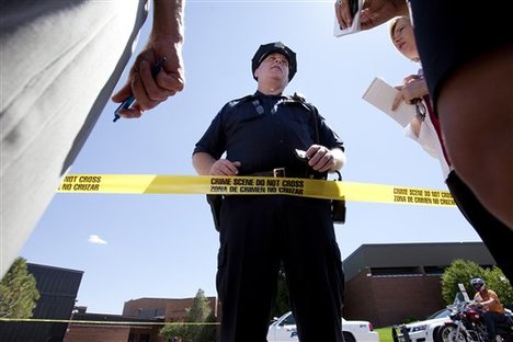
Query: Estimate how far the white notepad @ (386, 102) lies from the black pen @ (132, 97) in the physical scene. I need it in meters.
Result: 0.68 m
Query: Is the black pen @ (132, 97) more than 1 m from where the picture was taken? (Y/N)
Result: N
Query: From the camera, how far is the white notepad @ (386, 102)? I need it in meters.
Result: 1.10 m
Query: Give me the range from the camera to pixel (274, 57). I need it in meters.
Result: 1.33 m
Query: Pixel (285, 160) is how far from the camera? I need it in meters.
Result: 1.11 m
